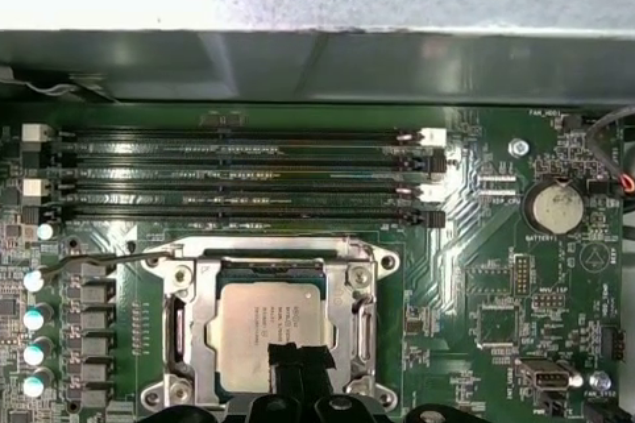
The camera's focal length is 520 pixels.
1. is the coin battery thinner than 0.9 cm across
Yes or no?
No
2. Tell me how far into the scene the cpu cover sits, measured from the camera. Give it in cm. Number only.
20.2
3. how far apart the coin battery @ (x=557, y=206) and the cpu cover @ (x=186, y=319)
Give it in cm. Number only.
15.2
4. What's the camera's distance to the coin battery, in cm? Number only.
20.3
